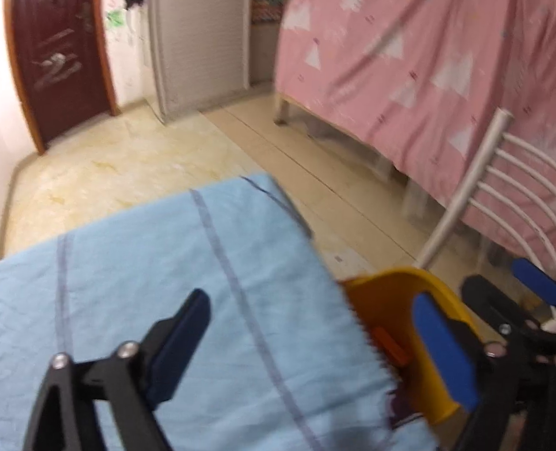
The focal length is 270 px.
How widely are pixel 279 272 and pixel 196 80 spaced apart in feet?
6.718

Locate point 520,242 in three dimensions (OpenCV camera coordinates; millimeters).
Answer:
(407, 29, 326)

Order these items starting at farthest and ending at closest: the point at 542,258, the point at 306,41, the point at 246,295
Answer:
the point at 306,41 → the point at 542,258 → the point at 246,295

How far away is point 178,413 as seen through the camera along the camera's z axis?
0.465 feet

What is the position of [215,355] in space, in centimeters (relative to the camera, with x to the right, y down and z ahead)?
(-4.6, 9.0, 17.3)

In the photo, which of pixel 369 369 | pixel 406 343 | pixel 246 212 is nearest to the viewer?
pixel 369 369

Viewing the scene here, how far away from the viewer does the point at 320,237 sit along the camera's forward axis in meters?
1.207

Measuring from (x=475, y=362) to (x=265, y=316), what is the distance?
0.153 meters

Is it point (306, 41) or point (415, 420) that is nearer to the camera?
point (415, 420)

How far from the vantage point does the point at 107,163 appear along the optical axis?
1567mm

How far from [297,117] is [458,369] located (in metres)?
2.024

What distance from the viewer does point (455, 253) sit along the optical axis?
1115mm

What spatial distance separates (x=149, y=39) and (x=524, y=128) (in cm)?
216.1

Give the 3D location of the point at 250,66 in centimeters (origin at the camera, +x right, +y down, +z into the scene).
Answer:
(-26.8, -133.4, 201.5)

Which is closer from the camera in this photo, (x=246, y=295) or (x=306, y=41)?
(x=246, y=295)

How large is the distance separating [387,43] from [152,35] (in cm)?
145.6

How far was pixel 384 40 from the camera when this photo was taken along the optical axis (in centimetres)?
98.9

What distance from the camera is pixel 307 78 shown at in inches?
55.73

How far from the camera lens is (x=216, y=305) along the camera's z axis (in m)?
0.198

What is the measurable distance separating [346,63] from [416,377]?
4.480 feet

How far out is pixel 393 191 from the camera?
1.420m

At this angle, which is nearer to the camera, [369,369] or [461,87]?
[369,369]

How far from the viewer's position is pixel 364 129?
1261 millimetres
